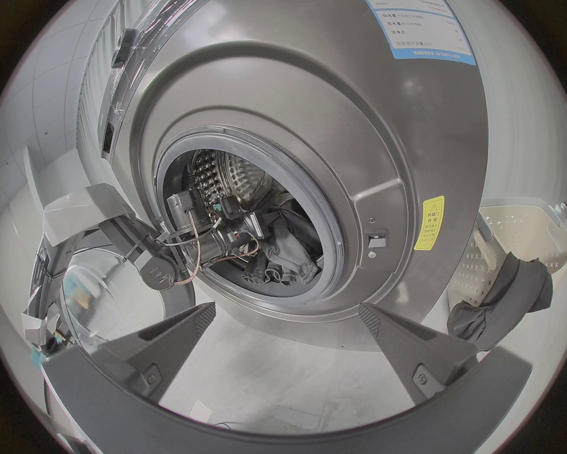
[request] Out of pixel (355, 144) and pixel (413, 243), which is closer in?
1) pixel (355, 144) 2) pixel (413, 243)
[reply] 1
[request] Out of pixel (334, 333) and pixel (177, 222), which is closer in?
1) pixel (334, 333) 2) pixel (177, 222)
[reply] 2
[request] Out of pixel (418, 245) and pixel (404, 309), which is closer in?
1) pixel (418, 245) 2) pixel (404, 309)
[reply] 1
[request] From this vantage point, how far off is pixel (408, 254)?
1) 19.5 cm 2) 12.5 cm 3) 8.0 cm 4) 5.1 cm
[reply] 2
